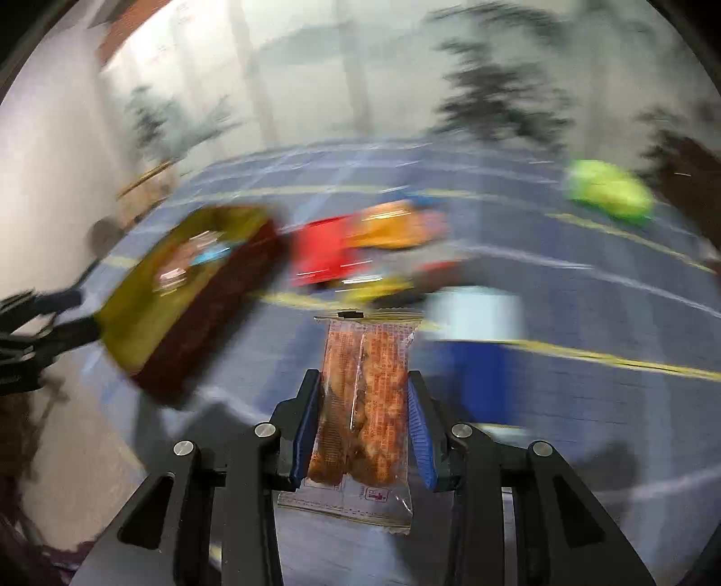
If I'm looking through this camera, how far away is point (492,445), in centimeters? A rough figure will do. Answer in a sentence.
The estimated depth of point (492,445) from the camera is 7 cm.
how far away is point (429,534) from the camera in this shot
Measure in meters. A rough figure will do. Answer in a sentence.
Point (429,534) is at a depth of 0.11 m.
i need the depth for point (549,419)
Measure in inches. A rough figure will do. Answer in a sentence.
Relative to the camera, point (549,419) sits at a depth of 6 in.
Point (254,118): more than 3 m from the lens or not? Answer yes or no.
no
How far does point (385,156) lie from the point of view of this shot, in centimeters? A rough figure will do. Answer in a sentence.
Relative to the camera, point (385,156) sits at a depth of 47 cm.
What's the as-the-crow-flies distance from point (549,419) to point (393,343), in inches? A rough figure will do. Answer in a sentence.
The real-world distance between point (549,419) and point (393,343) is approximately 5 in.
